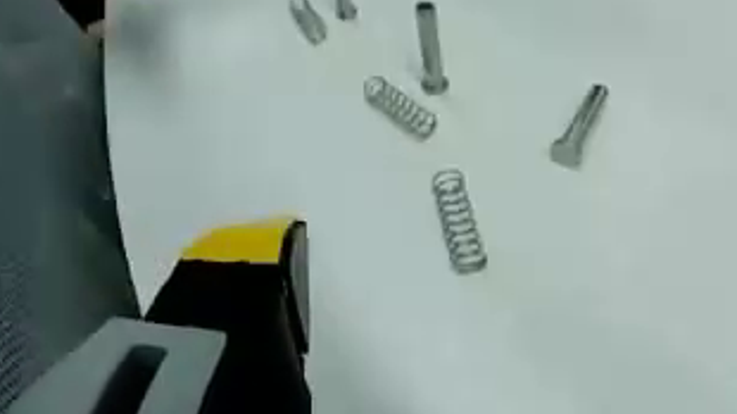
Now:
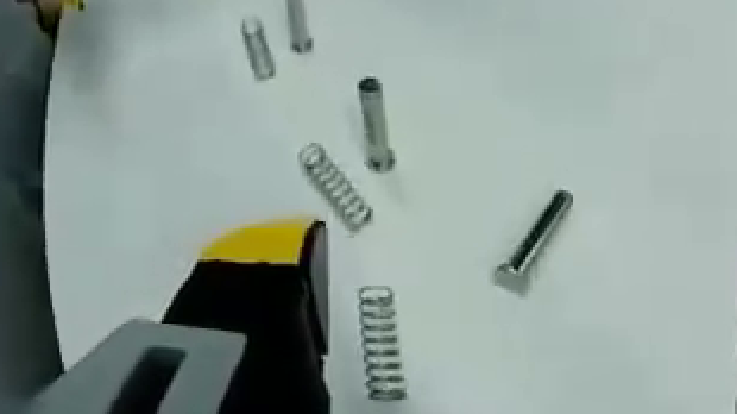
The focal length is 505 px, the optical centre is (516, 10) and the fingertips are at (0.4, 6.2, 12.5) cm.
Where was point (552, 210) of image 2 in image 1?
[592, 98]
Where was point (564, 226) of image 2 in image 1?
[603, 111]
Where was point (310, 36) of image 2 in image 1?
[354, 5]
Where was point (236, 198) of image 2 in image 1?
[305, 140]
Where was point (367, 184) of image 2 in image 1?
[428, 101]
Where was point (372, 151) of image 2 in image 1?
[427, 78]
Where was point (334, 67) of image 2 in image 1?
[383, 21]
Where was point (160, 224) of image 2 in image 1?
[236, 176]
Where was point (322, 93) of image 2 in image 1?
[375, 41]
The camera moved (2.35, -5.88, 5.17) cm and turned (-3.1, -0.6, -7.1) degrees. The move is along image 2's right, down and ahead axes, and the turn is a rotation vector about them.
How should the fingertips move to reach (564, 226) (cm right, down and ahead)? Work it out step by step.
Same point in image 1: (603, 111)
Lens distortion: too large to triangulate
Depth ~ 23.8 cm
Right of the camera ~ 2.4 cm
Down from the camera ~ 11.0 cm
From the fingertips = (right, down, depth) - fingertips = (2.4, 11.0, 23.8) - (0.4, 6.2, 12.5) = (2.0, 4.8, 11.3) cm
Between the fingers? no
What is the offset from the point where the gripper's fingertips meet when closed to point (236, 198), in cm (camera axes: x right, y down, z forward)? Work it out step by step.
Same point in image 1: (305, 140)
Lens distortion: too large to triangulate
Depth ~ 22.3 cm
Right of the camera ~ -14.8 cm
Down from the camera ~ 9.9 cm
From the fingertips = (right, down, depth) - fingertips = (-14.8, 9.9, 22.3) - (0.4, 6.2, 12.5) = (-15.2, 3.7, 9.8) cm
Between the fingers? no
